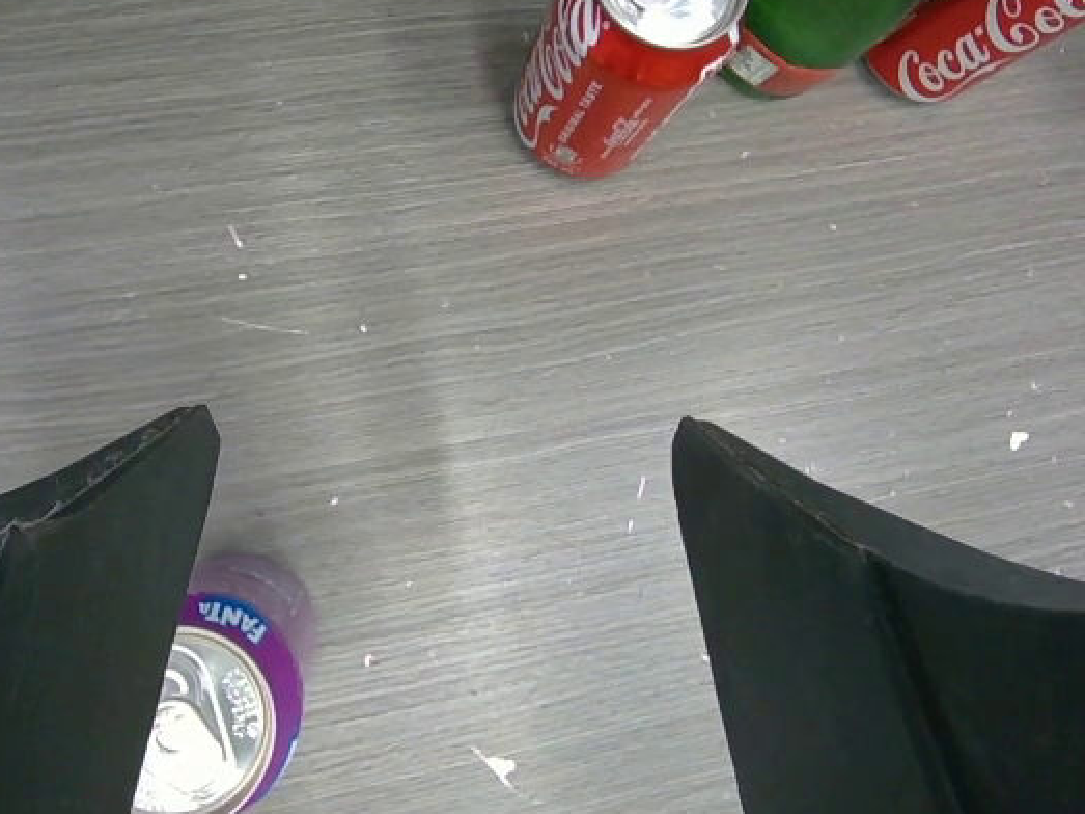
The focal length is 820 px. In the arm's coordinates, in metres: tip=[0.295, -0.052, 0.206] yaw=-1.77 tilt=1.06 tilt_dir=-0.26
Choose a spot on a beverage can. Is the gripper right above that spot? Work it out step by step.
Beverage can: pixel (220, 744)
Spot straight below the gripper: (397, 460)
Offset right in the image: about -0.049 m
Offset up in the image: about -0.078 m
Image right, in the arm's axes = (cos(yaw), sin(yaw)) = (cos(-1.77), sin(-1.77)) = (-0.198, -0.980)
Image up, in the arm's axes = (-sin(yaw), cos(yaw)) = (0.980, -0.198)
Move = offset right * image right + offset up * image up = -0.049 * (-0.198, -0.980) + (-0.078) * (0.980, -0.198) = (-0.067, 0.063) m
Target = tip + move = (0.295, -0.052) + (-0.067, 0.063) = (0.228, 0.011) m
Distance to move = sqrt((-0.067)^2 + 0.063^2) = 0.092 m
Lined up (within 0.02 m)? 0.092 >= 0.02, so no
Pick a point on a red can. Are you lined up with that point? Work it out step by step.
Red can: pixel (650, 1)
Spot straight below the gripper: (397, 460)
Offset right in the image: about 0.072 m
Offset up in the image: about 0.142 m
Image right, in the arm's axes = (cos(yaw), sin(yaw)) = (cos(-1.77), sin(-1.77)) = (-0.198, -0.980)
Image up, in the arm's axes = (-sin(yaw), cos(yaw)) = (0.980, -0.198)
Move = offset right * image right + offset up * image up = 0.072 * (-0.198, -0.980) + 0.142 * (0.980, -0.198) = (0.125, -0.099) m
Target = tip + move = (0.295, -0.052) + (0.125, -0.099) = (0.420, -0.151) m
Distance to move = sqrt(0.125^2 + (-0.099)^2) = 0.159 m
Lined up (within 0.02 m)? 0.159 >= 0.02, so no
